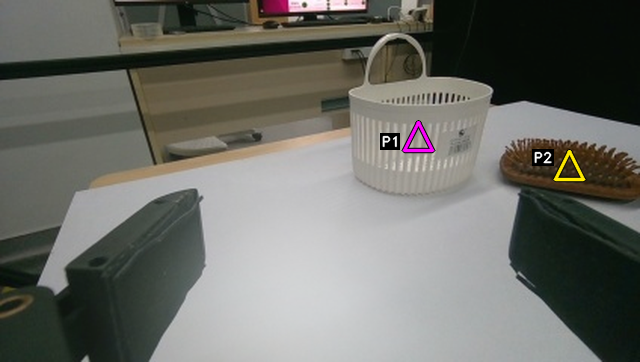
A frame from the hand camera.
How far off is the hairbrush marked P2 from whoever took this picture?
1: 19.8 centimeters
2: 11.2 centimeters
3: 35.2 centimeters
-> 3: 35.2 centimeters
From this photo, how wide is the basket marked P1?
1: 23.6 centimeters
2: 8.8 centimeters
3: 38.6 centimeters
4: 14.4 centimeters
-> 4: 14.4 centimeters
